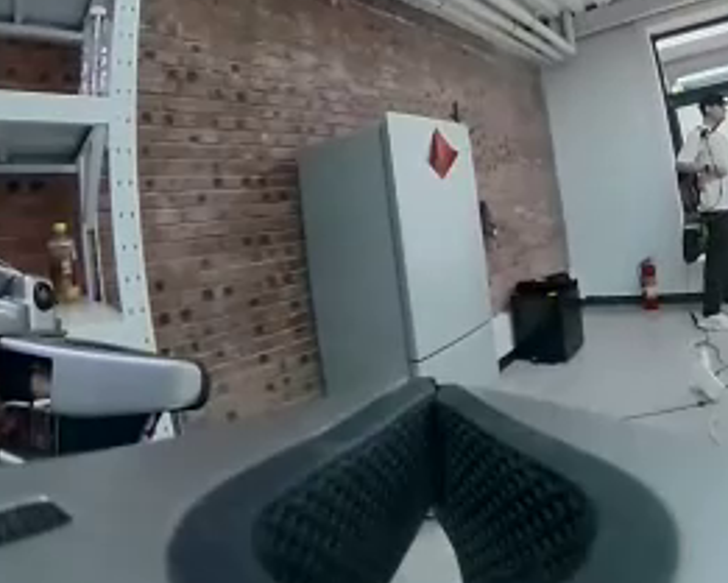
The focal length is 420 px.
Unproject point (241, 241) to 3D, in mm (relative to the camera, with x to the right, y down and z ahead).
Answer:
(-475, -181, 1638)

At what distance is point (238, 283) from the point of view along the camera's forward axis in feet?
5.396

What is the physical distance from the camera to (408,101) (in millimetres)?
2227

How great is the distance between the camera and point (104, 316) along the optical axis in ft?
2.737

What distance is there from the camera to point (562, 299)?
105.89 inches

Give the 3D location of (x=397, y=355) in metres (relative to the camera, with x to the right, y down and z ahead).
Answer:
(0.112, 0.223, 1.492)

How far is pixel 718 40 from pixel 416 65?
2.963 meters

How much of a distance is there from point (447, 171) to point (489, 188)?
1.475 meters

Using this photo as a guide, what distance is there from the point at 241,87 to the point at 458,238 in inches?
41.76

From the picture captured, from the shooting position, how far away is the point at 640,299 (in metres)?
3.431

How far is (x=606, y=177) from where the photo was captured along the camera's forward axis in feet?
11.106

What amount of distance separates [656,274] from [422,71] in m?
2.781

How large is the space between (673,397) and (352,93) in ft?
7.546

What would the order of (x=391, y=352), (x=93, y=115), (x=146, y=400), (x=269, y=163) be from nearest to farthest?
(x=146, y=400), (x=93, y=115), (x=391, y=352), (x=269, y=163)

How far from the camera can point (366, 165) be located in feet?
4.598

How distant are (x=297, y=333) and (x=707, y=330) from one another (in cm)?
276.7

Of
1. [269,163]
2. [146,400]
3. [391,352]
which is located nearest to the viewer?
[146,400]

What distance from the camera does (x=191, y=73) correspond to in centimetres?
142.7

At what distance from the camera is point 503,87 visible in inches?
117.34

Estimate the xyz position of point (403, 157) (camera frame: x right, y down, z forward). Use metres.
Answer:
(0.122, -0.438, 1.344)

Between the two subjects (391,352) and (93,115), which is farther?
(391,352)

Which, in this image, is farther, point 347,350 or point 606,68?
point 606,68

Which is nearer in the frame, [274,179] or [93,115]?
[93,115]
